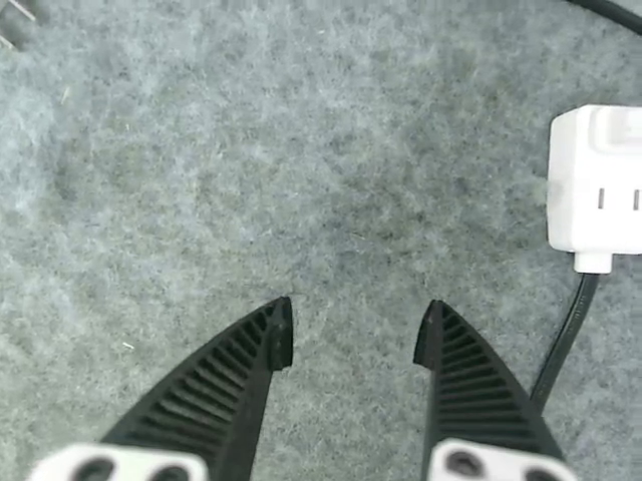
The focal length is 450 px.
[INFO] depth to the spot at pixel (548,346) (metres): 0.169
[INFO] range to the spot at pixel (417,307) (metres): 0.168
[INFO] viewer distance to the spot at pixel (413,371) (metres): 0.168
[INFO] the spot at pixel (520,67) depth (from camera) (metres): 0.166
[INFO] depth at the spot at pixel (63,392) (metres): 0.167
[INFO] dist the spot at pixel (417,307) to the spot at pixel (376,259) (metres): 0.023
